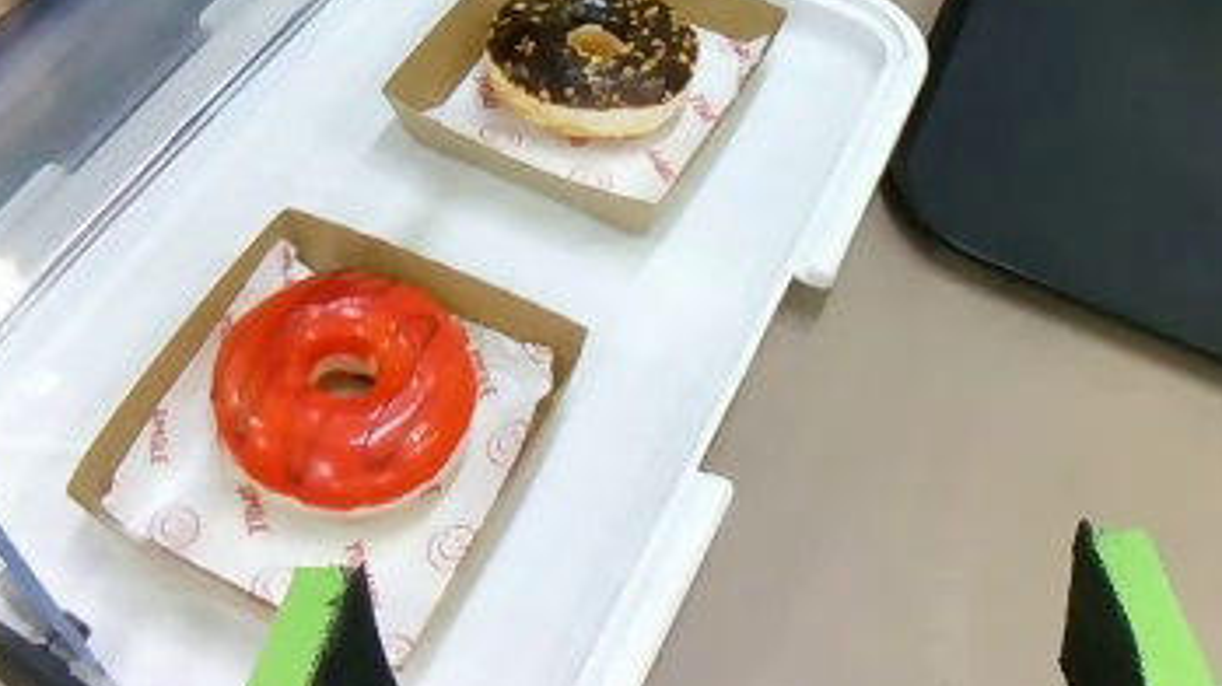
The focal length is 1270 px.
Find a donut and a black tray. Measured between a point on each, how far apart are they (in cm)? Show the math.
Donut: at (341, 376), depth: about 43.1 cm
Black tray: at (1160, 120), depth: about 60.3 cm
Offset across the image: about 38.2 cm
Depth offset = 60.3 - 43.1 = 17.2 cm
Distance = sqrt(offset across the image^2 + depth offset^2) = sqrt(38.2^2 + 17.2^2) = 41.9 cm
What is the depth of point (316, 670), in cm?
11.6
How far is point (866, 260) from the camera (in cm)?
52.4
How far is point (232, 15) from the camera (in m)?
0.330
